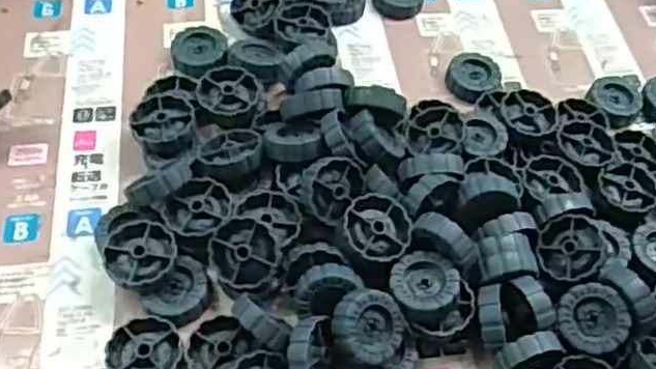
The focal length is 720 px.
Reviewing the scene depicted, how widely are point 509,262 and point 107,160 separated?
258mm

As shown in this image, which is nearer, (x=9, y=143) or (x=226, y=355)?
(x=226, y=355)

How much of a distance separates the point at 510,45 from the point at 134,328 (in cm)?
34.4

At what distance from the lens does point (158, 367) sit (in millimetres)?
378

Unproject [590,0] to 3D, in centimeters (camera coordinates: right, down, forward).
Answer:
(21.5, -15.0, 58.9)

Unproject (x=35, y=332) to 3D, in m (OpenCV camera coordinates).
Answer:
(-0.159, 0.081, 0.399)

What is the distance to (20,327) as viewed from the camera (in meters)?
0.401

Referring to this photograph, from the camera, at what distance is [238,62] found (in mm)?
492

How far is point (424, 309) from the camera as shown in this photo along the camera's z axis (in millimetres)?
381

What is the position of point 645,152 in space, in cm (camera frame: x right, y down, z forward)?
(21.7, -2.1, 48.5)

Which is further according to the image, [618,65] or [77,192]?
[618,65]

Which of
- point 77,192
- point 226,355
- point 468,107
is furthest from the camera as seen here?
point 468,107

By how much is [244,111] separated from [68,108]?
4.73 inches

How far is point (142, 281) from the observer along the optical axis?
0.393 m

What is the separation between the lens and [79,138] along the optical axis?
47.8 centimetres

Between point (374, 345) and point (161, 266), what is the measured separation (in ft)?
0.411

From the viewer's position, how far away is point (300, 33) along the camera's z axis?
50.8 centimetres

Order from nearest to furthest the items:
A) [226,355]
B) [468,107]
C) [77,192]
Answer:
[226,355] → [77,192] → [468,107]

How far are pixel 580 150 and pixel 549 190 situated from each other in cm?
4.2

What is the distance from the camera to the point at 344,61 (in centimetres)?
53.4

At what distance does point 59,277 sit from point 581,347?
29.4 cm

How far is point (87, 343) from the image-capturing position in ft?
1.295
